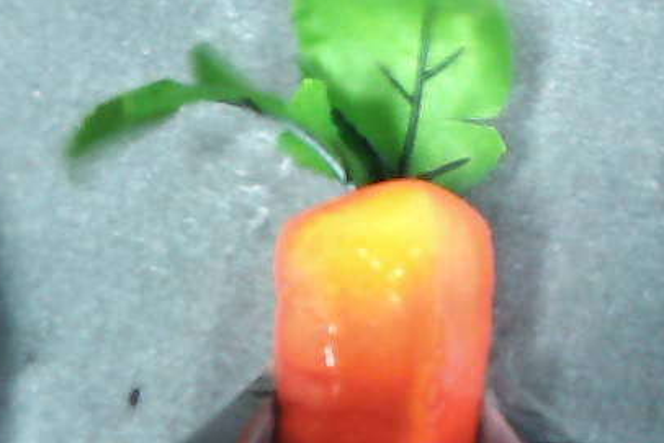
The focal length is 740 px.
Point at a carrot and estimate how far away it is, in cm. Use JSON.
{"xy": [383, 268], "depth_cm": 10.6}
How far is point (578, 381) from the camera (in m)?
0.140
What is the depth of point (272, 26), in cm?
16.6
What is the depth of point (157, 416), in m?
0.146
